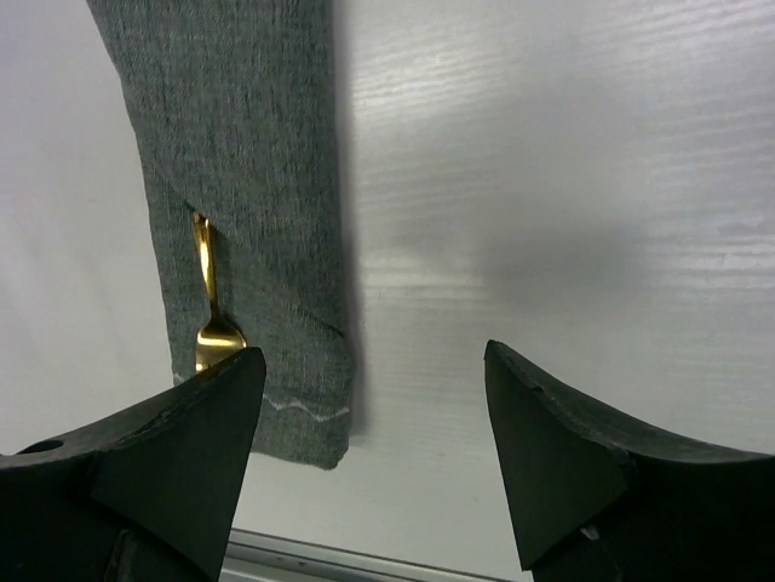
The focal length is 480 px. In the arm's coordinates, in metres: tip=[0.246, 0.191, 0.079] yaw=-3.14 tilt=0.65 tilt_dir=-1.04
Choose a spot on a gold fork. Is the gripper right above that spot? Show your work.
Gold fork: pixel (219, 340)
Where the gripper would land: (424, 301)
Error right in the image ≈ -0.094 m
Error up in the image ≈ -0.025 m
Image right, in the arm's axes = (cos(yaw), sin(yaw)) = (cos(-3.14), sin(-3.14)) = (-1.000, -0.002)
Image up, in the arm's axes = (-sin(yaw), cos(yaw)) = (0.002, -1.000)
Move = error right · image right + error up · image up = -0.094 · (-1.000, -0.002) + (-0.025) · (0.002, -1.000) = (0.094, 0.025) m
Goal = tip + move = (0.246, 0.191) + (0.094, 0.025) = (0.340, 0.216) m
Length of the move = √(0.094² + 0.025²) = 0.097 m
Lined up (within 0.02 m)? 0.097 ≥ 0.02, so no
